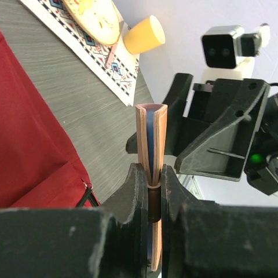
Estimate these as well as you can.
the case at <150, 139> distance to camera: 12 cm
